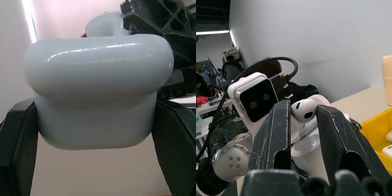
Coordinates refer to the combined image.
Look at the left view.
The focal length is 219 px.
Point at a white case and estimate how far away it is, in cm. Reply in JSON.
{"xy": [97, 89], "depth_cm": 7.1}
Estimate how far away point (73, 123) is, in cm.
8.7
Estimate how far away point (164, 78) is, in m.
0.070
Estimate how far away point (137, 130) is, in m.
0.087
